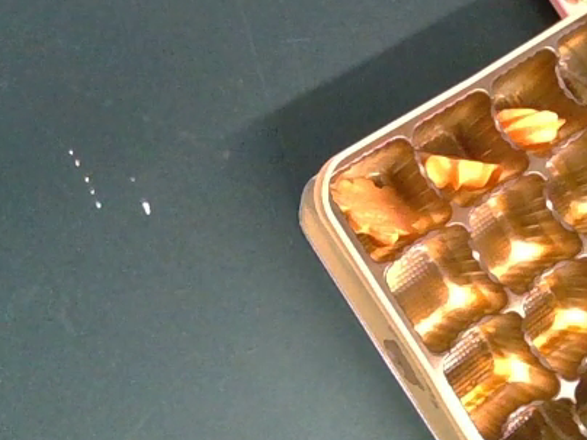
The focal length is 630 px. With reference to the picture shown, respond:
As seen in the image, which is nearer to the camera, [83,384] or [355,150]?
[355,150]

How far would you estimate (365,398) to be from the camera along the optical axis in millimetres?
297

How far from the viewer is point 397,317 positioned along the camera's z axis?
0.244m

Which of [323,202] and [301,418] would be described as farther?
[301,418]

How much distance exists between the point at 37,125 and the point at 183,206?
7.3 centimetres

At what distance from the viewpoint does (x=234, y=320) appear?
0.293 meters

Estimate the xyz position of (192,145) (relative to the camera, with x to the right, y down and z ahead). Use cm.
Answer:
(-4.6, -3.5, 29.9)

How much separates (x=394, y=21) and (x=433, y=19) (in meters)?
0.022

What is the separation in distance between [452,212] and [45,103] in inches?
7.31

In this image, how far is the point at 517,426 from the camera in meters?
0.288

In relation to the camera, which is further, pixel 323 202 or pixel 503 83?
pixel 503 83

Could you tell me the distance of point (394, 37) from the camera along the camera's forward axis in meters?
0.319

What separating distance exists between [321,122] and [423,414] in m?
0.145

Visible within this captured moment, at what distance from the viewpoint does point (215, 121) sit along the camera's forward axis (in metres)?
0.302

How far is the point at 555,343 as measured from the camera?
0.290m

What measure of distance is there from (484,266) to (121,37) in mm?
196

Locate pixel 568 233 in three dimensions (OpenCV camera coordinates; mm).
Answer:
(127, 6, 281)

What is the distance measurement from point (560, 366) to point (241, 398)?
0.462 feet

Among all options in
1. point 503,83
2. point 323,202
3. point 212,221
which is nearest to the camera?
point 323,202

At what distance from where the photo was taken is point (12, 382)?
0.913ft

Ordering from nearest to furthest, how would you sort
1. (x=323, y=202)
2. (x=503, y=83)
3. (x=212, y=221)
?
(x=323, y=202) < (x=503, y=83) < (x=212, y=221)

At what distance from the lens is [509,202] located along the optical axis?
0.281 m

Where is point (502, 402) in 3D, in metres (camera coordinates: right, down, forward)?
(0.090, 0.079, 0.268)
